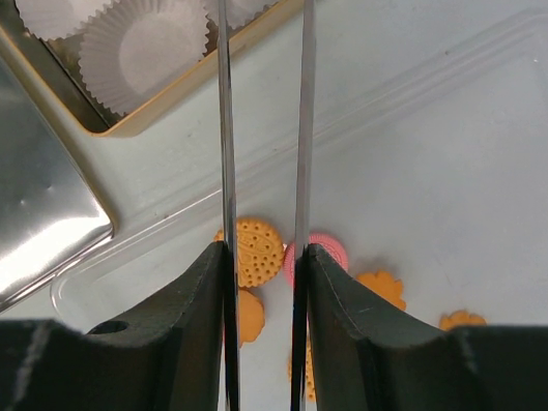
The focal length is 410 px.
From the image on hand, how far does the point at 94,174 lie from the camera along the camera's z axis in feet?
0.890

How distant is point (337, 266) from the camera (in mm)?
117

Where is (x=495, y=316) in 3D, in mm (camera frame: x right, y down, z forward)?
(163, 82, 298)

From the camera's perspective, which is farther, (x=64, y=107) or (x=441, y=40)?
(x=441, y=40)

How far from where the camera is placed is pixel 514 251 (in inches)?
11.44

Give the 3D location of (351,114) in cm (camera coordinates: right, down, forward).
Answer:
(5.2, -6.1, 27.2)

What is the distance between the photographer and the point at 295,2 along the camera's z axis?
9.20 inches

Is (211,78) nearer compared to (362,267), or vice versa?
(211,78)

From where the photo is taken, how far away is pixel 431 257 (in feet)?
0.948

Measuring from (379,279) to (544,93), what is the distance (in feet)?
0.555

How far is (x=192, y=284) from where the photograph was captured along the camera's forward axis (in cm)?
10.2

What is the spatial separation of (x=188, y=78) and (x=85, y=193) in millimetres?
113

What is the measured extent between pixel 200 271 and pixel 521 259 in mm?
269

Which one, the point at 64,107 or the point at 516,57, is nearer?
the point at 64,107

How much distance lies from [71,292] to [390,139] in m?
0.245

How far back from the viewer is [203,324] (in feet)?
0.254

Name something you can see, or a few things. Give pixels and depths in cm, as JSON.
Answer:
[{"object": "shiny metal lid", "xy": [6, 203], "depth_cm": 27.0}]

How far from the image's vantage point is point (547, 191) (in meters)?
0.285
